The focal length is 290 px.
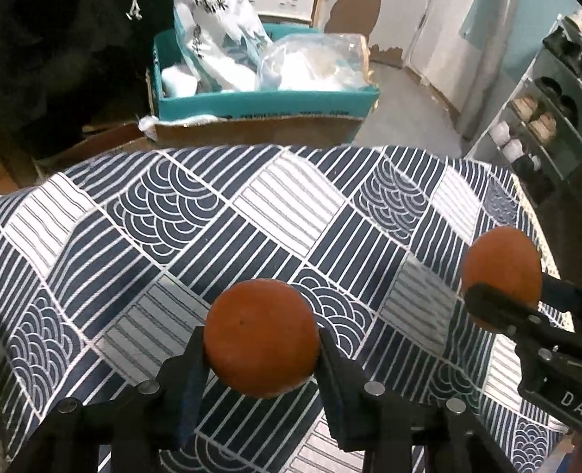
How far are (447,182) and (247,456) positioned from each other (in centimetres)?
33.3

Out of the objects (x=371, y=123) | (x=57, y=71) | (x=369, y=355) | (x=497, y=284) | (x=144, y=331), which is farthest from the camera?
(x=371, y=123)

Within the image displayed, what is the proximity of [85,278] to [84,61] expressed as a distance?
1.423 ft

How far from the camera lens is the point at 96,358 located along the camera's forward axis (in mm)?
128

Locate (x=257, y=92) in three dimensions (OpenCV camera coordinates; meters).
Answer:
(-0.040, -0.194, 0.347)

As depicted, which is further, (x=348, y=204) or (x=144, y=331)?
(x=348, y=204)

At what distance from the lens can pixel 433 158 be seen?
0.31m

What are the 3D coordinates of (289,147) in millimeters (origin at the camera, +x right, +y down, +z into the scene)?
(0, -81, 250)

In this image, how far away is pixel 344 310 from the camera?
0.694 feet

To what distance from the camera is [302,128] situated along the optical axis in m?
0.43

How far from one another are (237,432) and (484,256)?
7.11 inches

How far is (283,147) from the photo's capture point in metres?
0.25

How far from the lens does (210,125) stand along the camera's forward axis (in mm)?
362

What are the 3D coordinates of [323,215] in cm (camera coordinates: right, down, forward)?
(2.8, -1.8, 24.3)

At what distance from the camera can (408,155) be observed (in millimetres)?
291

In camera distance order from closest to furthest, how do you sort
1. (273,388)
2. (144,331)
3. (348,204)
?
(273,388), (144,331), (348,204)

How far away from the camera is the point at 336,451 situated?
0.15 m

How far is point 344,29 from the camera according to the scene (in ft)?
4.11

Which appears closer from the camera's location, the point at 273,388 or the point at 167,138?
the point at 273,388

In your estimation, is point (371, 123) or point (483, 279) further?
point (371, 123)

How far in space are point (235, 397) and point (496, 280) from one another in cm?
17.0

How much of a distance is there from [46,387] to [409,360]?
0.883ft

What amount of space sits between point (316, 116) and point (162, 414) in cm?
43.5
